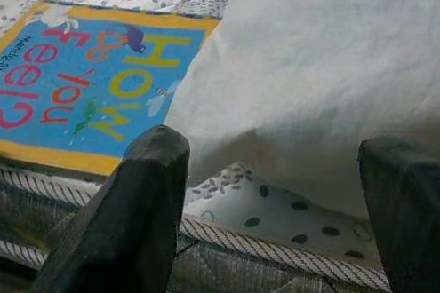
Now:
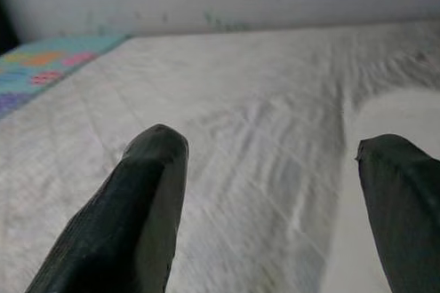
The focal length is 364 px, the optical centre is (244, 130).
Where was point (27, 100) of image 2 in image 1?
out of view
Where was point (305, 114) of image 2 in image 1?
out of view
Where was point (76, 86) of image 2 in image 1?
out of view
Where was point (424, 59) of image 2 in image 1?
out of view
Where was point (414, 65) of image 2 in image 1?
out of view
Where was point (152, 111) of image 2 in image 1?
out of view
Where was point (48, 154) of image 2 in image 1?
out of view
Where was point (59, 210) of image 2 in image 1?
out of view
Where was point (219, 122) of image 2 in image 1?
out of view
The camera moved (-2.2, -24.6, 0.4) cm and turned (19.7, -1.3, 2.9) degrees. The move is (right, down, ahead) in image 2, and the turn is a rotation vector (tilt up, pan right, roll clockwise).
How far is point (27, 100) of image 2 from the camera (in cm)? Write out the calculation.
In image 1: out of view, so can't triangulate
Estimated depth: about 108.7 cm
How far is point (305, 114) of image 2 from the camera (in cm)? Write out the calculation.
In image 1: out of view, so can't triangulate
Estimated depth: about 78.7 cm
